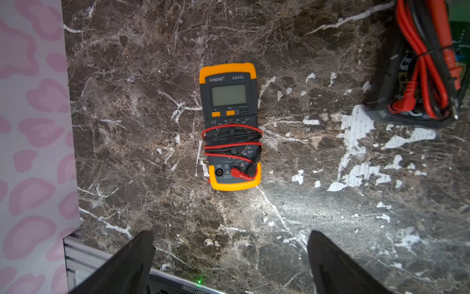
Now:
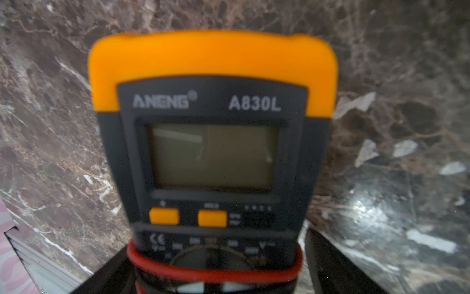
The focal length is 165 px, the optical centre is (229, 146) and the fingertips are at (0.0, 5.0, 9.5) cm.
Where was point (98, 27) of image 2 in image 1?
[180, 74]
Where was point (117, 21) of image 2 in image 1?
[188, 71]
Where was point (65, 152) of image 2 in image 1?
[148, 137]
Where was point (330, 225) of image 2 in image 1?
[278, 129]
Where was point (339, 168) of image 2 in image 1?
[273, 103]
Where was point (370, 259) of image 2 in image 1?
[297, 140]
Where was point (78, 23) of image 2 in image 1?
[171, 74]
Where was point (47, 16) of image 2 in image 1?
[157, 74]
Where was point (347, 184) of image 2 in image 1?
[278, 109]
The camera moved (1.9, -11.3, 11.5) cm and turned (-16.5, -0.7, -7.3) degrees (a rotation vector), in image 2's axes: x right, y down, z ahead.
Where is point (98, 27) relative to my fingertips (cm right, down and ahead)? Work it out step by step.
In image 1: (180, 74)
Lens distortion: small
Corrected for the turn = (180, 74) rotated by (16.5, 0.7, 7.3) degrees = (187, 0)
Parallax in x = 187 - 98 = 89 px
Pixels from centre = 187 - 229 = -42 px
Depth = (focal length * move right - pixels from centre * move ahead) / parallax = (165 * 1.9 - (-42) * 11.5) / 89 = (313.5 - (-483)) / 89 = 796.5 / 89 = 8.9 cm
Right of the camera: about -7.1 cm
Down from the camera: about -6.1 cm
From the fingertips = (right, down, depth) - fingertips = (-7.1, -6.1, 8.9) - (0.0, 5.0, 9.5) = (-7.1, -11.1, -0.6) cm
Between the fingers? no
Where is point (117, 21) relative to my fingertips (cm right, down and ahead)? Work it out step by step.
In image 1: (188, 71)
Lens distortion: small
Corrected for the turn = (188, 71) rotated by (16.5, 0.7, 7.3) degrees = (197, -3)
Parallax in x = 197 - 117 = 80 px
Pixels from centre = 197 - 229 = -32 px
Depth = (focal length * move right - pixels from centre * move ahead) / parallax = (165 * 1.9 - (-32) * 11.5) / 80 = (313.5 - (-368)) / 80 = 681.5 / 80 = 8.5 cm
Right of the camera: about -5.8 cm
Down from the camera: about -6.1 cm
From the fingertips = (right, down, depth) - fingertips = (-5.8, -6.1, 8.5) - (0.0, 5.0, 9.5) = (-5.8, -11.1, -1.0) cm
Between the fingers? no
